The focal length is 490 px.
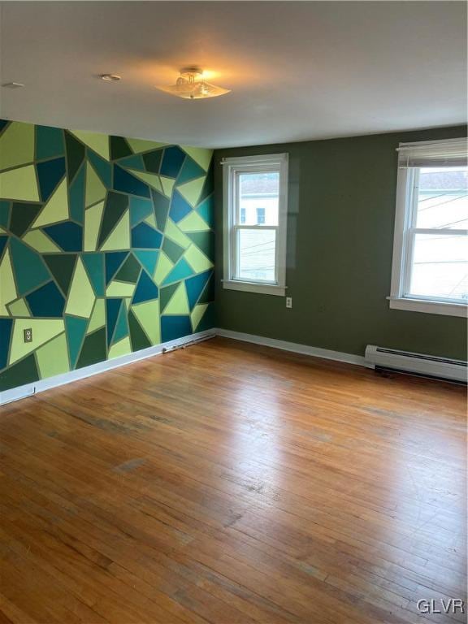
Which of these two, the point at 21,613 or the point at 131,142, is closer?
the point at 21,613

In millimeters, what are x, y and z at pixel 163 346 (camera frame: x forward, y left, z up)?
(5262, 753, -370)

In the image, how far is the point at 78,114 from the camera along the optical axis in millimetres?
3426

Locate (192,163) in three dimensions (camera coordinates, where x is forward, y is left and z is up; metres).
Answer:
(5.31, 0.44, 1.60)

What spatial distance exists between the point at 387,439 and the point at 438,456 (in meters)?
0.34

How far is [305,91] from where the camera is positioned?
9.09 feet

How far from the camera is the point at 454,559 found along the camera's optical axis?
2.21m

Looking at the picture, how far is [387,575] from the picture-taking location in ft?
6.92

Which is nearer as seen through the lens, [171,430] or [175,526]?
[175,526]

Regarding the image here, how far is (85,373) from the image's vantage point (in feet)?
14.7

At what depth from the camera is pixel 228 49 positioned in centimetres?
203

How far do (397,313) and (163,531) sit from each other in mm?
3027

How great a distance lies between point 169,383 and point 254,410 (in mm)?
933

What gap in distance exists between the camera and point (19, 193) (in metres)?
3.77

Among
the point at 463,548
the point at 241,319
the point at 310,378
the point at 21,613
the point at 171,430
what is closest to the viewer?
the point at 21,613

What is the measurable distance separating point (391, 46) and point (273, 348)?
3712 mm

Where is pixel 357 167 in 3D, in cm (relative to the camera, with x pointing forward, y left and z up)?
(457, -115, 134)

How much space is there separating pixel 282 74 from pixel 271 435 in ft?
7.33

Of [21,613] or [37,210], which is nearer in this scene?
[21,613]

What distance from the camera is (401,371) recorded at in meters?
4.57

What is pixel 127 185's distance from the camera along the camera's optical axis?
4617 mm

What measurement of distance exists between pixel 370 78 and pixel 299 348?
3193mm

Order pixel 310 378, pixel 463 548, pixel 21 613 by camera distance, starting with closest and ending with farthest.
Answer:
pixel 21 613 < pixel 463 548 < pixel 310 378
